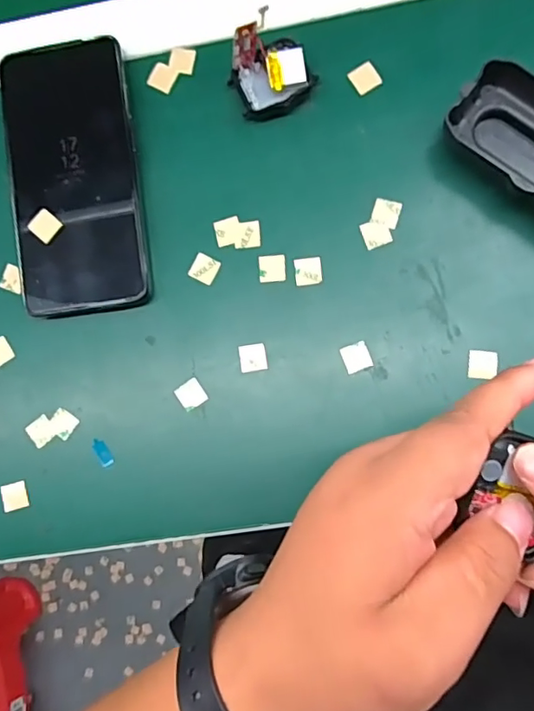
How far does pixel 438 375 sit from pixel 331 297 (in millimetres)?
77

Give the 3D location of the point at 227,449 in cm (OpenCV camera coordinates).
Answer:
(-2.3, 5.6, 31.5)

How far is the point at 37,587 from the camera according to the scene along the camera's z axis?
104.9 centimetres

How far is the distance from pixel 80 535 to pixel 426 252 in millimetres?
266

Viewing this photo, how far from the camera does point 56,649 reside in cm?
102.6

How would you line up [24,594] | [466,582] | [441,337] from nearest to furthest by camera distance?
[466,582] → [441,337] → [24,594]

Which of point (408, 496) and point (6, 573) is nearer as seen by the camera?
point (408, 496)

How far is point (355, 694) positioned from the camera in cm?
15.2

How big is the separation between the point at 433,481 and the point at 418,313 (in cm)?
16.5

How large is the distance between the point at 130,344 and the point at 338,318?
0.415ft

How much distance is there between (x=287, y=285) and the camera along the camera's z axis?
32.1 centimetres

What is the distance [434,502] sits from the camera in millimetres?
159

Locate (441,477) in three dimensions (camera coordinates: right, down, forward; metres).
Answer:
(0.054, 0.038, 0.161)

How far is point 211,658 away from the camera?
18.8 cm

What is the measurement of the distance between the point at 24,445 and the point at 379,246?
0.246m

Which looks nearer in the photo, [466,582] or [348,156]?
[466,582]

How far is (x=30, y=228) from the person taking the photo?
33.0cm

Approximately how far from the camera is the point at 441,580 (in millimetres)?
155

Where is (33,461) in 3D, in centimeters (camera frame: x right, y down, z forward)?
(-14.3, 6.6, 33.0)

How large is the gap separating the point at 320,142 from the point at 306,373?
13.9cm

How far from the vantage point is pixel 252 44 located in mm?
313

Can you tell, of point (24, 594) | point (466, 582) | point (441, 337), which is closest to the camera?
point (466, 582)

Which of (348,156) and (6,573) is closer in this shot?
(348,156)
